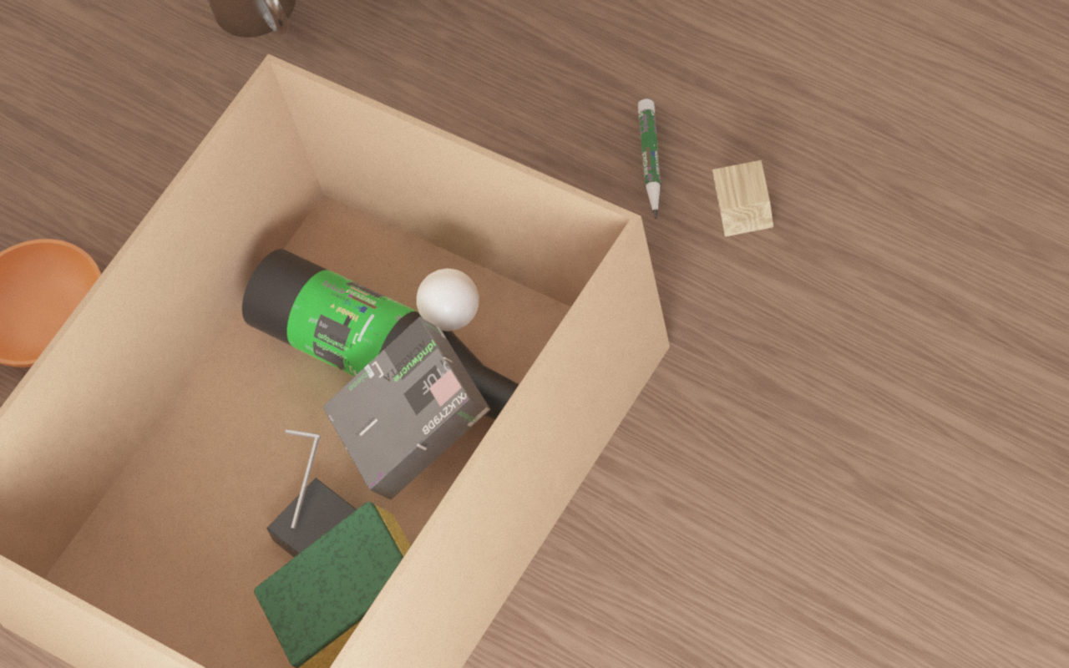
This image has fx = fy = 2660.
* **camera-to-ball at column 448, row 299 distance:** 1.80 m.
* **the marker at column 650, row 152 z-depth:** 1.93 m.
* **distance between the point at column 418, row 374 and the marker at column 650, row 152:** 0.28 m.
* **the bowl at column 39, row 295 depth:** 1.96 m.
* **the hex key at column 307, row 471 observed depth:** 1.81 m.
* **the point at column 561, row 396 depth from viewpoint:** 1.72 m.
